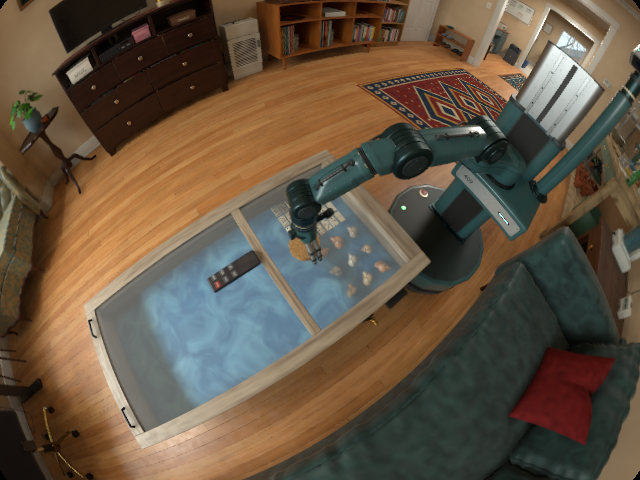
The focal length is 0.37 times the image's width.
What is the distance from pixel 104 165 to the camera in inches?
55.84

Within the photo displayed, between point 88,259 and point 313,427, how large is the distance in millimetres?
1732

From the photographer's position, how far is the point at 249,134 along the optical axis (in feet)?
5.021

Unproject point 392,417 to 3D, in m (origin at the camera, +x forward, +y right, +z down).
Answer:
(0.552, 0.218, 0.533)

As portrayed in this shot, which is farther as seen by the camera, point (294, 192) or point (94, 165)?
point (94, 165)

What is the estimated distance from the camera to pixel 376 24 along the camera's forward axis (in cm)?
195.8

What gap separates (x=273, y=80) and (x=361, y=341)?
2248 millimetres

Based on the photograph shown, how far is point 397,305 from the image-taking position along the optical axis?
1.093m

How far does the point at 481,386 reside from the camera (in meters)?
0.560

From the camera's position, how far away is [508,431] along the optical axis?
46.9 cm

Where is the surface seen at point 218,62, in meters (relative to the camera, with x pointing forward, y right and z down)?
(1.574, -0.907, -1.587)

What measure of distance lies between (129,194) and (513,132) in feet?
6.923

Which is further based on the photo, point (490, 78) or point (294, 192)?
point (490, 78)

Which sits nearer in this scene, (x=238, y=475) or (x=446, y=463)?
(x=446, y=463)

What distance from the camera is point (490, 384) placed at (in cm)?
56.1

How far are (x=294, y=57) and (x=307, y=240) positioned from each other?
2592 millimetres

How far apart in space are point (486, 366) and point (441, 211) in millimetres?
696

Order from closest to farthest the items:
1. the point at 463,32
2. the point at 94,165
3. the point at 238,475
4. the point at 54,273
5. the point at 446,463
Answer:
the point at 446,463 < the point at 238,475 < the point at 54,273 < the point at 94,165 < the point at 463,32

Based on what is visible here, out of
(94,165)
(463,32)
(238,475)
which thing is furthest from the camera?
(463,32)

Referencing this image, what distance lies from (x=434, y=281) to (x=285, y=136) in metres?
1.301

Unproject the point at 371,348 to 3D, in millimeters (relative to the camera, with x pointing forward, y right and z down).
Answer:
(1005, 238, 502)

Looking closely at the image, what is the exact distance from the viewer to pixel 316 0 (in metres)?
1.398

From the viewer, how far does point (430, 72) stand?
221.8cm
